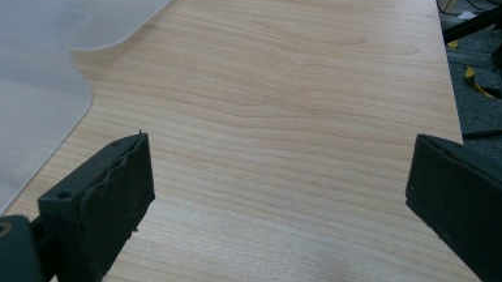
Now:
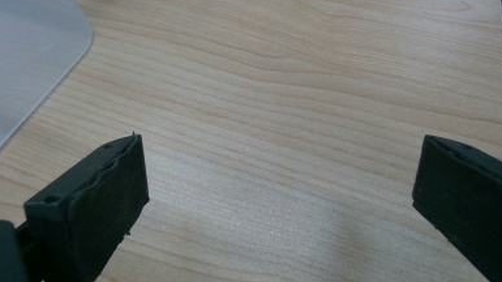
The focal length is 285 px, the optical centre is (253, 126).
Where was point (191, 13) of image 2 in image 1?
[178, 71]
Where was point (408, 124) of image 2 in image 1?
[372, 156]
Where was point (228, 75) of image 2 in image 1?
[213, 123]
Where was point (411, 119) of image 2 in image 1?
[374, 151]
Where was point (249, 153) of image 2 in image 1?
[234, 192]
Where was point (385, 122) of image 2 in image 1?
[352, 155]
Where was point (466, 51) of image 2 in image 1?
[418, 88]
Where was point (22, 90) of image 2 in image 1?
[30, 150]
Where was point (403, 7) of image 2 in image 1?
[362, 53]
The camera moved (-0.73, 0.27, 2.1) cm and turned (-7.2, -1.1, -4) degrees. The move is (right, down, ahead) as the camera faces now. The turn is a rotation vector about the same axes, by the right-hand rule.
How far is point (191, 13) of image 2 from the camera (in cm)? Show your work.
Same point in image 1: (178, 71)
Lens distortion: small
Corrected for the turn = (178, 71) rotated by (7.2, 1.1, 4) degrees = (187, 28)
Shift in y = 28 - 13 = 15 px
Pixels from centre = 28 - 126 = -98 px
Depth = (focal length × move down - pixels from centre × move ahead) / shift = (285 × 0.27 - (-98) × 2.1) / 15 = (76.95 - (-205.8)) / 15 = 282.75 / 15 = 18.9 cm
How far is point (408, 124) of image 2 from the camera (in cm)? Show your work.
Same point in image 1: (372, 156)
Lens distortion: small
Corrected for the turn = (372, 156) rotated by (7.2, 1.1, 4) degrees = (376, 129)
Shift in x = 376 - 408 = -32 px
Pixels from centre = 376 - 253 = 123 px
Depth = (focal length × move right - pixels from centre × move ahead) / shift = (285 × (-0.73) - 123 × 2.1) / (-32) = (-208.05 - 258.3) / (-32) = -466.35 / (-32) = 14.6 cm
